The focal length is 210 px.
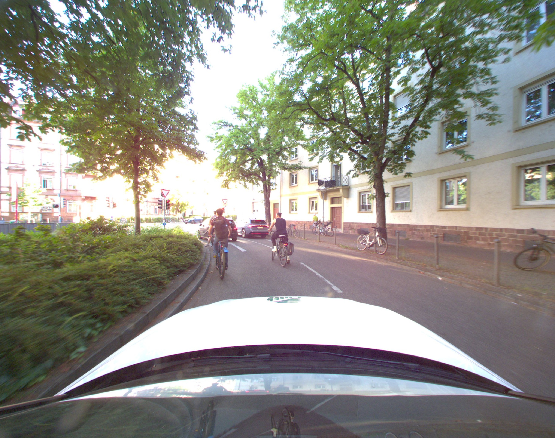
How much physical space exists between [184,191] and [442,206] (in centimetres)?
4927

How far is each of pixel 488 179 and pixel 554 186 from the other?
1.83 m

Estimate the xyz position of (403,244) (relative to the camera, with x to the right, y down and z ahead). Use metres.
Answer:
(6.38, 1.38, 10.81)

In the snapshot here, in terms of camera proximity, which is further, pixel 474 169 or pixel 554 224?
pixel 474 169

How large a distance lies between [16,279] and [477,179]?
14.2 meters

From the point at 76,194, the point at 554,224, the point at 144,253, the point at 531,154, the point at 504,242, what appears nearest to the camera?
the point at 144,253

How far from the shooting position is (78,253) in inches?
171

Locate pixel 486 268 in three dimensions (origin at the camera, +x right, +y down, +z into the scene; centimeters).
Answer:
(579, 141, 586)

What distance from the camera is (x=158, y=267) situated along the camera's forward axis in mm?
4081

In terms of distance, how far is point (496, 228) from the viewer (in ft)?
28.7

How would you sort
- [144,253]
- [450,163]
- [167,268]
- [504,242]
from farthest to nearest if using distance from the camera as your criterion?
1. [450,163]
2. [504,242]
3. [144,253]
4. [167,268]

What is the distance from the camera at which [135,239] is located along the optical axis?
22.6ft

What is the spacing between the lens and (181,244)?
614 centimetres

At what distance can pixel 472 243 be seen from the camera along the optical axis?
377 inches

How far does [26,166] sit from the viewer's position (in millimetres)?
32272

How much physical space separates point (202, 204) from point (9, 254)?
6270 centimetres

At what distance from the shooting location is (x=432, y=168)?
37.7 feet

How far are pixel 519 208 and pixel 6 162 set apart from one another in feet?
185

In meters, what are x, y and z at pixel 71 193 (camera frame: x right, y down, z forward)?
(-34.33, -3.87, 33.98)

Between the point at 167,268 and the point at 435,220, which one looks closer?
the point at 167,268

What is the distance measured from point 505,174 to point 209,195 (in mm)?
66039

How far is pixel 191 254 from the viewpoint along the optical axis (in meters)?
5.88

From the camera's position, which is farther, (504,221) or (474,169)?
(474,169)
